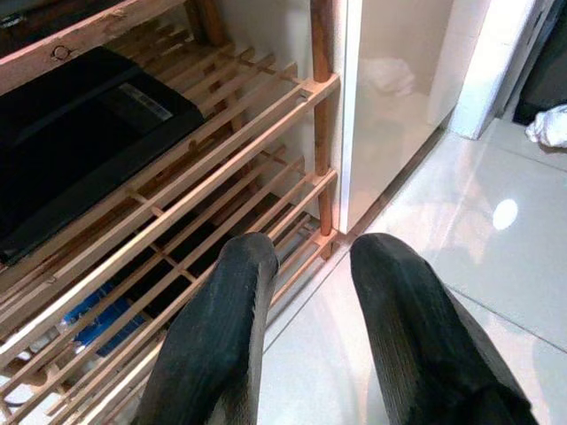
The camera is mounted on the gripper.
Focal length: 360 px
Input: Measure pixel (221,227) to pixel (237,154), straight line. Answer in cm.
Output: 19.8
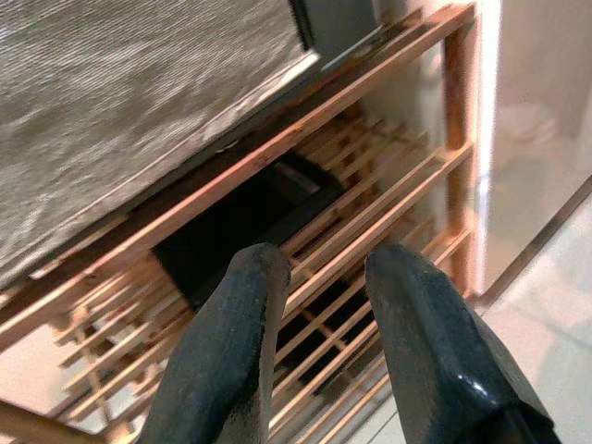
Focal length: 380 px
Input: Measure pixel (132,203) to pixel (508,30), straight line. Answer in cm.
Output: 43.9
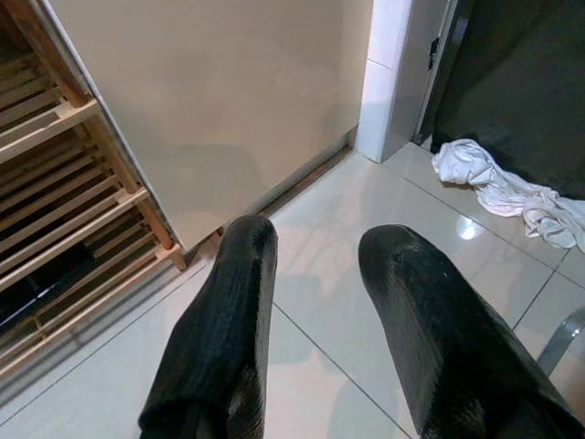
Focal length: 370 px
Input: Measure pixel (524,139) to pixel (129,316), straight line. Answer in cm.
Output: 98.0
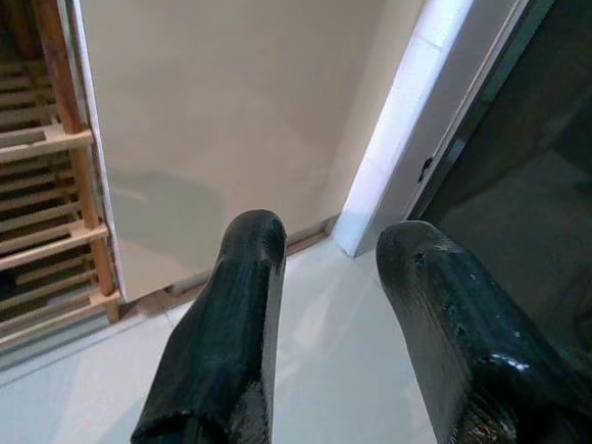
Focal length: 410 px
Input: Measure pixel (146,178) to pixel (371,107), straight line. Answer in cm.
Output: 45.1
